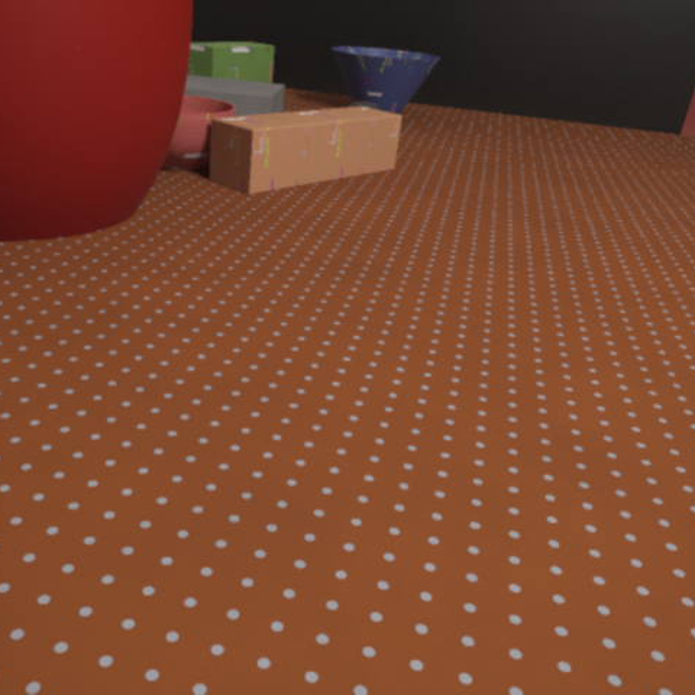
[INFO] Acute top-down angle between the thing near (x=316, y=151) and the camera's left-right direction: 49°
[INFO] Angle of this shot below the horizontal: 26°
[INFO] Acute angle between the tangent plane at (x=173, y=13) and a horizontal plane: 88°
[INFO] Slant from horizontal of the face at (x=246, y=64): 90°
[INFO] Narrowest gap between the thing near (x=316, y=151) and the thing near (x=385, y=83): 8.4 inches
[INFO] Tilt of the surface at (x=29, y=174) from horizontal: 72°
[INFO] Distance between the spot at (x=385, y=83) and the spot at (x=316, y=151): 13.1 inches
